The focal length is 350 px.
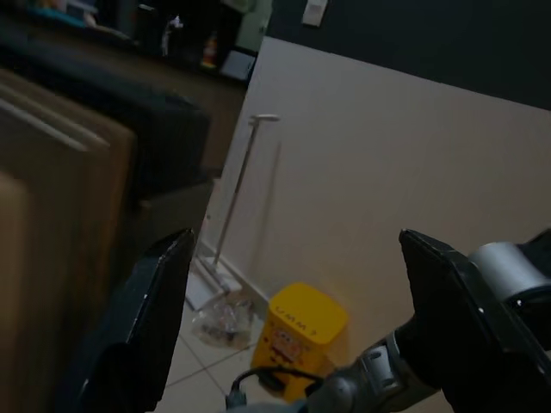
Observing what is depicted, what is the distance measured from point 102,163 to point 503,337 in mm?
110

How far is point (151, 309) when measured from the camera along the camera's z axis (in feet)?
0.240

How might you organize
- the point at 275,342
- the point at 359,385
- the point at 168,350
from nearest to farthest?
the point at 168,350, the point at 359,385, the point at 275,342

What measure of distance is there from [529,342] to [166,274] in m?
0.077

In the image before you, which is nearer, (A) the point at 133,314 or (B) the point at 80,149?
(A) the point at 133,314

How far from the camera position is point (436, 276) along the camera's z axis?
85mm

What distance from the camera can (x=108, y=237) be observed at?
0.111 meters

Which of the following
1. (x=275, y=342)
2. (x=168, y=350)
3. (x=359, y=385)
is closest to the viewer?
(x=168, y=350)

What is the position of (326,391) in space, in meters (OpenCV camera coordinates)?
(0.048, 0.165, 0.309)

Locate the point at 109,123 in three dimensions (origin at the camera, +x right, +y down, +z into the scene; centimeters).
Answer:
(-5.1, -2.6, 10.6)

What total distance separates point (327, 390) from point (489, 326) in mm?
276

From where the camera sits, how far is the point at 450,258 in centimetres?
8.6

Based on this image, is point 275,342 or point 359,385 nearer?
point 359,385

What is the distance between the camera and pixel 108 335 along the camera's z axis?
6.7 cm

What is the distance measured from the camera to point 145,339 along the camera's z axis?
0.070 m

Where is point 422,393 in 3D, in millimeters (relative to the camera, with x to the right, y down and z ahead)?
(118, 148, 272)

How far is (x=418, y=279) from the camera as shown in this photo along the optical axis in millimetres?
92

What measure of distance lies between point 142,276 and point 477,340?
0.074 m

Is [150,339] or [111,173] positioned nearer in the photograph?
[150,339]

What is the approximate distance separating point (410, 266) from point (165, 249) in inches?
2.58

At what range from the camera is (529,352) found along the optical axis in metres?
0.064

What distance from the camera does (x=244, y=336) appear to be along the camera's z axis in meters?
1.204
